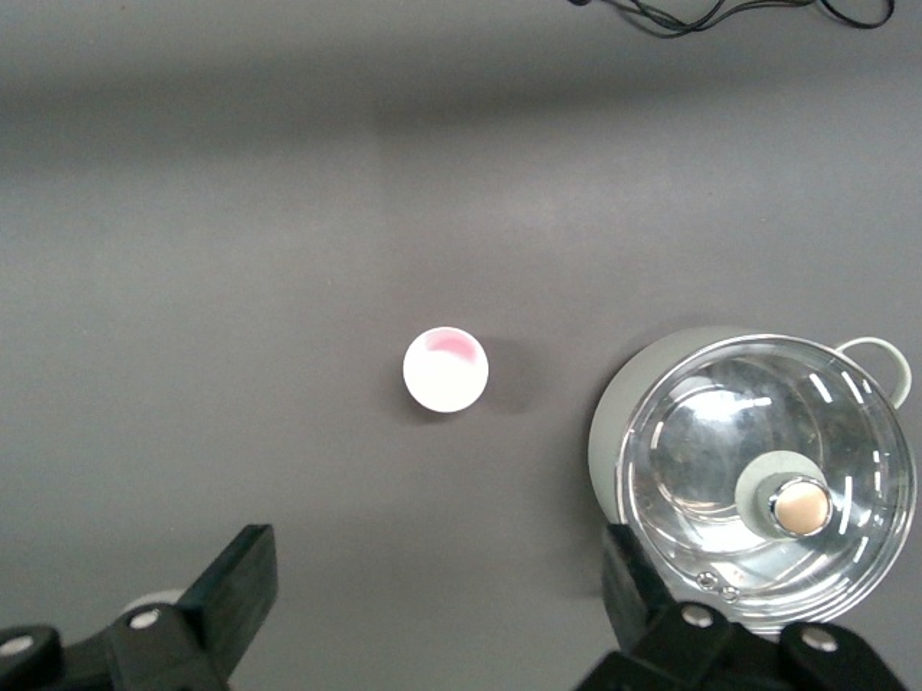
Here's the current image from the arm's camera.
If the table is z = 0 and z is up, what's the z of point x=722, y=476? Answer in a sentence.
It's 4.1 centimeters up.
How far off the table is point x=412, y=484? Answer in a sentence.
Its height is 0.0 centimeters.
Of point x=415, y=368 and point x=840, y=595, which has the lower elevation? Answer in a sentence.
Point x=415, y=368 is lower.
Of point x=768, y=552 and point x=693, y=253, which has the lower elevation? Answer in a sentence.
It's point x=693, y=253.
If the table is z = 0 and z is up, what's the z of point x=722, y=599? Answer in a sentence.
It's 12.4 centimeters up.
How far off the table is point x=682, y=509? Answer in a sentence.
Its height is 4.0 centimeters.
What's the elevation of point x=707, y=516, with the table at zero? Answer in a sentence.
Its height is 4.2 centimeters.
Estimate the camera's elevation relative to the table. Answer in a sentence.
The camera is at 58.2 centimeters.
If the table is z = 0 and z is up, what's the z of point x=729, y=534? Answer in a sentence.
Its height is 5.0 centimeters.
